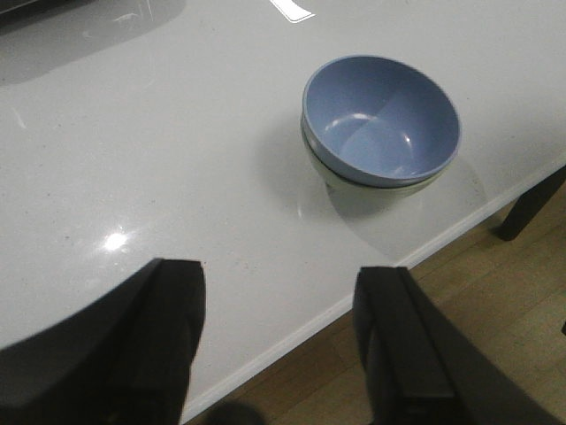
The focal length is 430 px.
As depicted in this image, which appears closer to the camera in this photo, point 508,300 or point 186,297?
point 186,297

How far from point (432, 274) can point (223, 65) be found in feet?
2.824

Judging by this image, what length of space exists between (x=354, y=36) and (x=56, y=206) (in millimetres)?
367

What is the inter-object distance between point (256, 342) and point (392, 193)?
157mm

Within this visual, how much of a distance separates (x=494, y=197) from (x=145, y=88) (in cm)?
36.8

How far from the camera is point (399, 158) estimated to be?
15.86 inches

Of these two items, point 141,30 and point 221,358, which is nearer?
point 221,358

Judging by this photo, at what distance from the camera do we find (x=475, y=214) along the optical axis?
0.387 m

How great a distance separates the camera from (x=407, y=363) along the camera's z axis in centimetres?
8.0

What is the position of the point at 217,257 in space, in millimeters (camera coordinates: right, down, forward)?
(-57, 55, 368)

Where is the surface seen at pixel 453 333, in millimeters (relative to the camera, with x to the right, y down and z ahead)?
(33, 28, 86)

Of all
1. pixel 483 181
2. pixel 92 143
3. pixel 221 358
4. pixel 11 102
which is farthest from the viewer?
pixel 11 102

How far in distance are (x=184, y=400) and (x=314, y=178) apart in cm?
32.2

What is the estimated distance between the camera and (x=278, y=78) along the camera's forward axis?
477 millimetres

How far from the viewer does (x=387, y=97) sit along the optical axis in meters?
0.415

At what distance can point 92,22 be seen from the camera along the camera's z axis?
528 millimetres

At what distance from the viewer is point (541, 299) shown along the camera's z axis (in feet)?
3.581

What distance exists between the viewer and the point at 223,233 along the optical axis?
0.380 m

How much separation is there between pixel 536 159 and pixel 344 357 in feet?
2.423

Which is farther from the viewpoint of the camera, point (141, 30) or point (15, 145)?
point (141, 30)

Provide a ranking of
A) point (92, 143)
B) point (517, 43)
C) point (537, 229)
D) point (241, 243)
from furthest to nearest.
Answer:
point (537, 229) > point (517, 43) > point (92, 143) > point (241, 243)

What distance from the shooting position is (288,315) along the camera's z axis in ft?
1.121

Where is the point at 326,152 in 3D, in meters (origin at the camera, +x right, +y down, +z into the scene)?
(0.033, -0.031, 0.336)
